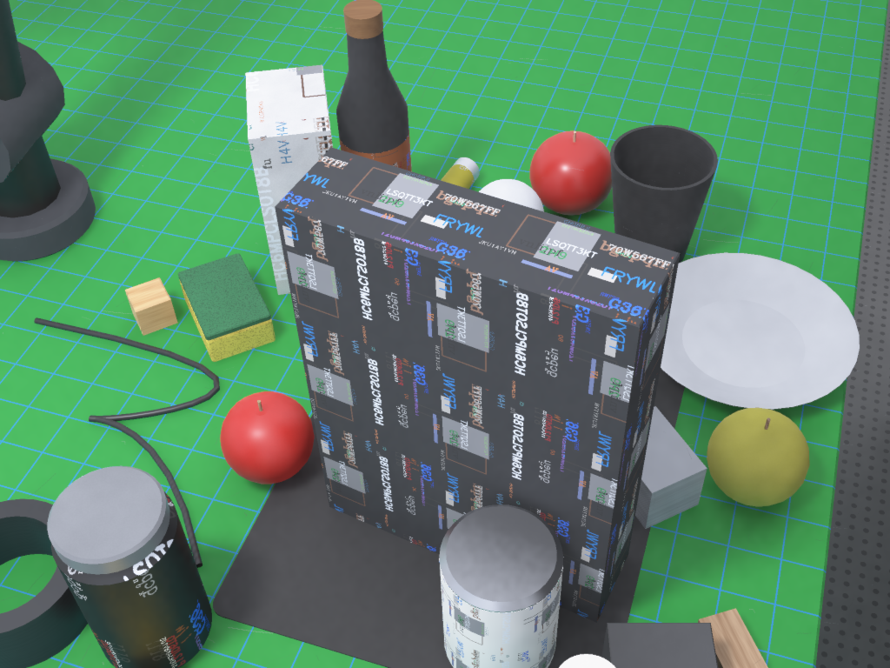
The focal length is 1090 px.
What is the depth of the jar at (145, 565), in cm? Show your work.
Actual size ≈ 7.2 cm
Edges: (71, 592), (190, 549)
Size in pixels = √((190 - 71)² + (592 - 549)²) = 127 px
Depth = focal length × actual size / size in pixels = 1090 × 7.2 / 127 = 61.8 cm
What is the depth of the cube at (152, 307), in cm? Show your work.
Actual size ≈ 4.1 cm
Edges: (143, 284), (160, 328)
Size in pixels = √((160 - 143)² + (328 - 284)²) = 47 px
Depth = focal length × actual size / size in pixels = 1090 × 4.1 / 47 = 95.1 cm
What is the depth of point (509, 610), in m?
0.628
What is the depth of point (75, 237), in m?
1.016
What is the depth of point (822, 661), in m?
1.645
